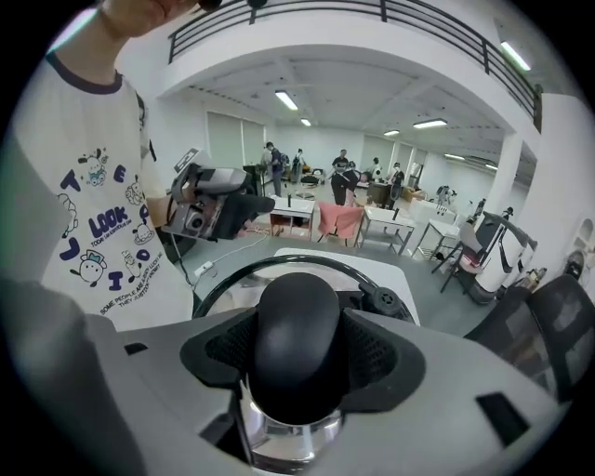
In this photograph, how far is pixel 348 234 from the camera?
2419 mm

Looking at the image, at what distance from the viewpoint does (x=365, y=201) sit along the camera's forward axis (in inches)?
142.43

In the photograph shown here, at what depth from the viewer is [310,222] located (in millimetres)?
2113

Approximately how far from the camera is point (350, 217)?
2085 millimetres

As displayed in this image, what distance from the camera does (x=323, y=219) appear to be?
230.9cm

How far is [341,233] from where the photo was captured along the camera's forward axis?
2.409m

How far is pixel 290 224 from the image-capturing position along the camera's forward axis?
2.098m

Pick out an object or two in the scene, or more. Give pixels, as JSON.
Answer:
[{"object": "knob", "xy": [297, 336]}]
